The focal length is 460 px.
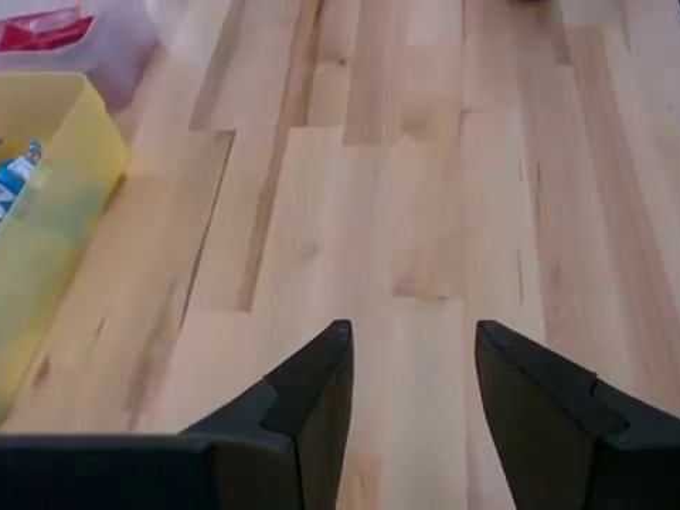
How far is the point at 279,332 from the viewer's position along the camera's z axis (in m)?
0.281

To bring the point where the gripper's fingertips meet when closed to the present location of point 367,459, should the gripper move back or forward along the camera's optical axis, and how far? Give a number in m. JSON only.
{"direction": "forward", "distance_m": 0.130}

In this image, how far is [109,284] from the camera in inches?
12.60

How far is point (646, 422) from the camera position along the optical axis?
0.057 metres

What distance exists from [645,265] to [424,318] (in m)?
0.137

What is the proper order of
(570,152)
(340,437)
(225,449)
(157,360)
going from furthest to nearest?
(570,152) > (157,360) > (340,437) > (225,449)

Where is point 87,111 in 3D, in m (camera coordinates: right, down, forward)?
(-0.171, -0.098, 0.324)

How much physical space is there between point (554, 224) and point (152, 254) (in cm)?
27.1

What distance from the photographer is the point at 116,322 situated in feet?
0.998

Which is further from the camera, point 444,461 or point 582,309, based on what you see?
point 582,309

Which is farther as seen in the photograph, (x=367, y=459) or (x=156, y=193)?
(x=156, y=193)

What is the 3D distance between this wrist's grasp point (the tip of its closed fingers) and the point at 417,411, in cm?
15.3

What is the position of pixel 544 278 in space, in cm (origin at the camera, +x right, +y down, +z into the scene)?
(12.4, 1.4, 26.9)

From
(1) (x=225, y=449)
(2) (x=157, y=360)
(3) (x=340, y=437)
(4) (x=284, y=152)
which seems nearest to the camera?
(1) (x=225, y=449)

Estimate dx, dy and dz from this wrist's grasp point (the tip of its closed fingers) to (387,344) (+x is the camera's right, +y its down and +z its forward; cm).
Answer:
(1.0, 3.2, 15.8)

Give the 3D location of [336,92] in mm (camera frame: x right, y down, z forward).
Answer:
(-2, -132, 376)

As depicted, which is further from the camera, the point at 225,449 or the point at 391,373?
the point at 391,373

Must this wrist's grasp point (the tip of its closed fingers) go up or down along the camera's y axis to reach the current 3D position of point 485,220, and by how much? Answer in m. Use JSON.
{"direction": "up", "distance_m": 0.043}

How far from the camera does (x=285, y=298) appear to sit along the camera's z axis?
0.292 meters

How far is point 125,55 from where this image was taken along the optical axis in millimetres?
401

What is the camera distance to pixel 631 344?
9.50 inches

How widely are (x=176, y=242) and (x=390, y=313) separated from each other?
0.159 m

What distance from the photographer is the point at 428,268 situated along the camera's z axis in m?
0.285

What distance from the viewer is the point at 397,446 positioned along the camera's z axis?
0.238 meters

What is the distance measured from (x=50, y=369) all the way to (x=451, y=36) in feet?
1.274

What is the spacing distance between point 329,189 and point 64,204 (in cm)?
17.4

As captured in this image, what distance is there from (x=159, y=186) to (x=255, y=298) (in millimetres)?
129
